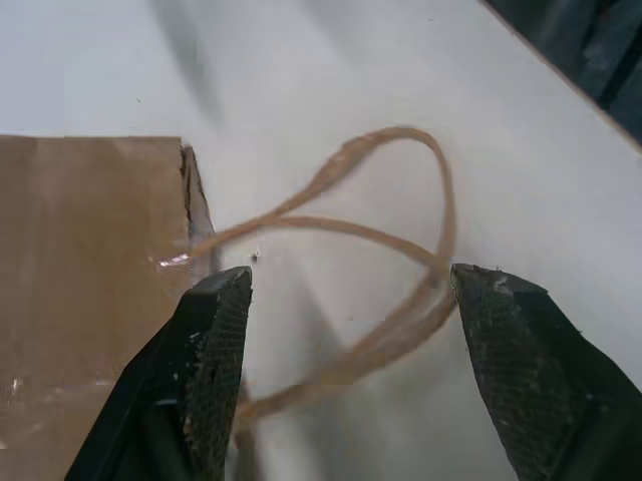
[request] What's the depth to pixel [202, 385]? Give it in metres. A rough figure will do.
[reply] 0.07
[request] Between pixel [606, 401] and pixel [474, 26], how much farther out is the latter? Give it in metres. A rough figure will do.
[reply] 0.09
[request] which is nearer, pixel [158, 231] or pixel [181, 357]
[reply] pixel [181, 357]
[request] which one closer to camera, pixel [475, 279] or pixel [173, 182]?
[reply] pixel [475, 279]
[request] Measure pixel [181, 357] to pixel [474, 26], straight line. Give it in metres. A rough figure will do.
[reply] 0.15
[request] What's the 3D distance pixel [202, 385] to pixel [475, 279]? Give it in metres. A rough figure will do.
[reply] 0.06
